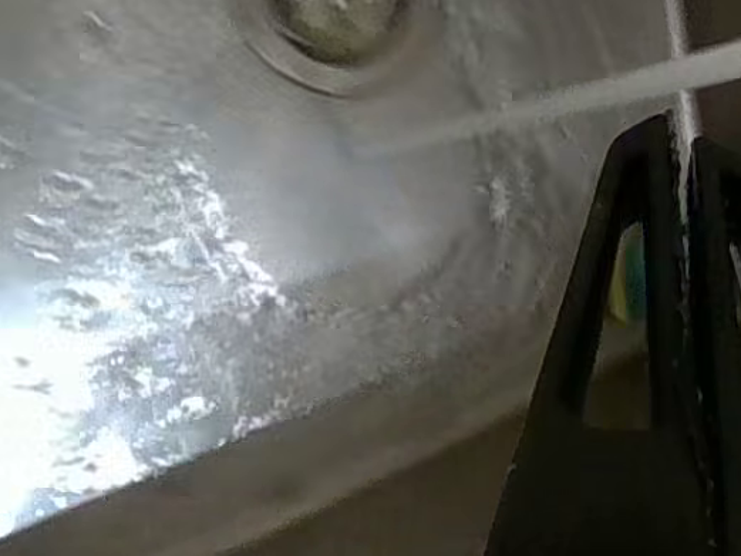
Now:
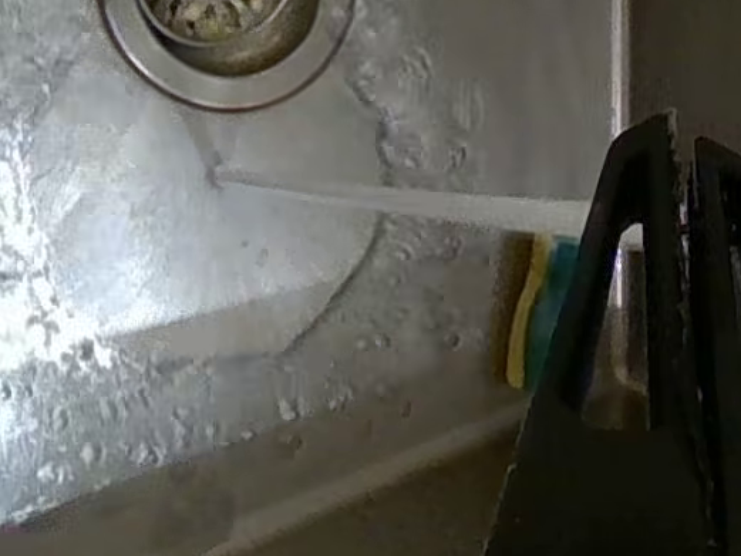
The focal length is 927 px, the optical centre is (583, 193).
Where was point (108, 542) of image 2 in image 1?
[298, 460]
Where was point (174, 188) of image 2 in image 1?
[314, 163]
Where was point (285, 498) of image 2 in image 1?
[435, 422]
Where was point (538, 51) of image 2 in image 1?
[602, 19]
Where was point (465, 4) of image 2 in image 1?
out of view
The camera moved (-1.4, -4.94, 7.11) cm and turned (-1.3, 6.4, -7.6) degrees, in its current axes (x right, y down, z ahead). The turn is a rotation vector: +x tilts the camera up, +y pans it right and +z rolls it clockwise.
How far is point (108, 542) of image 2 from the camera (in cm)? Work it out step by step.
Match in image 1: (298, 460)
Lens distortion: small
Without the rotation = (298, 460) rotated by (1.3, -6.4, 7.6) degrees = (149, 400)
Disparity in y = 400 - 542 = -142 px
Pixels from centre = 400 - 193 = 207 px
Depth = (focal length * move down - pixels from centre * move ahead) / disparity = (927 * (-4.94) - 207 * 7.11) / (-142) = (-4579.38 - 1471.77) / (-142) = -6051.15 / (-142) = 42.6 cm
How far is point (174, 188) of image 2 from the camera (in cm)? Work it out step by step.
Match in image 1: (314, 163)
Lens distortion: small
Without the rotation = (314, 163) rotated by (1.3, -6.4, 7.6) degrees = (205, 97)
Disparity in y = 97 - 188 = -91 px
Pixels from centre = 97 - 193 = -96 px
Depth = (focal length * move down - pixels from centre * move ahead) / disparity = (927 * (-4.94) - (-96) * 7.11) / (-91) = (-4579.38 - (-682.56)) / (-91) = -3896.82 / (-91) = 42.8 cm
